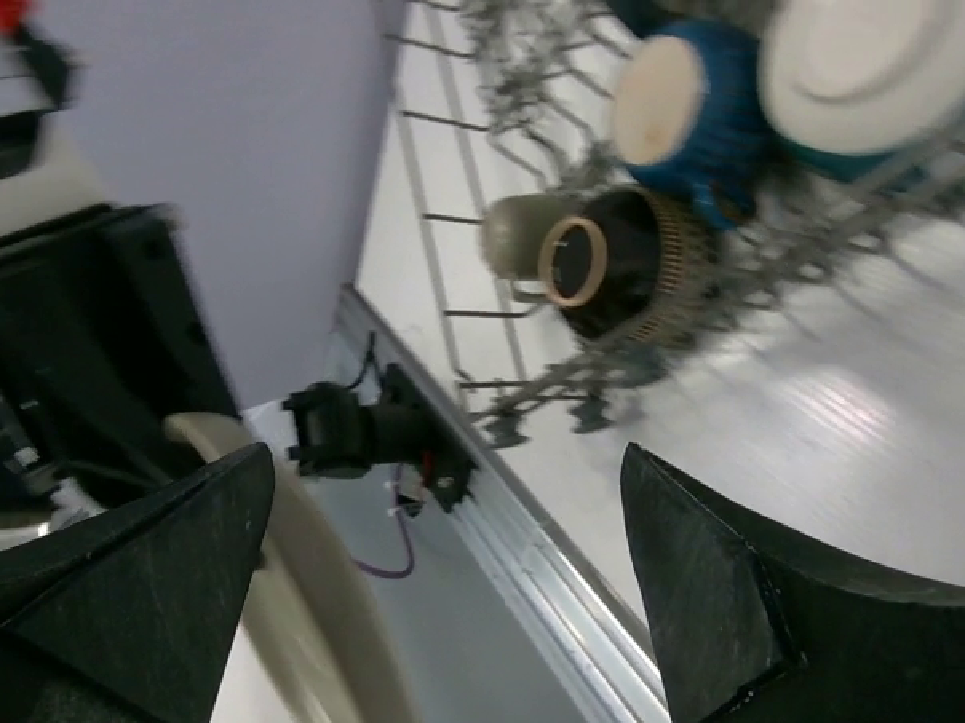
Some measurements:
Left/right direction to push the blue cup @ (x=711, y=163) to the beige plate @ (x=317, y=631): left.
The vertical direction in the picture that takes the blue cup to the beige plate @ (x=317, y=631) is down.
the depth move for the blue cup to reach the beige plate @ (x=317, y=631), relative to the camera, is closer
